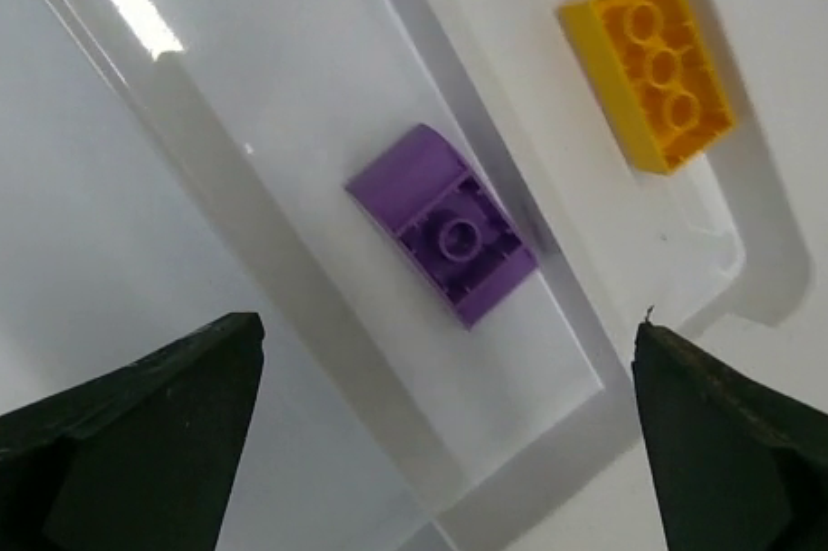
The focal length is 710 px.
### If I'm looking into the lens and want the purple brick @ column 443, row 239 moved next to the orange brick @ column 651, row 62, do I move it to my left or right?
(1) left (2) right
1

### Suppose the orange brick @ column 651, row 62 was accidentally set down in the purple brick @ column 443, row 239's spot. To return it, should it go left or right in this view?
(1) right (2) left
1

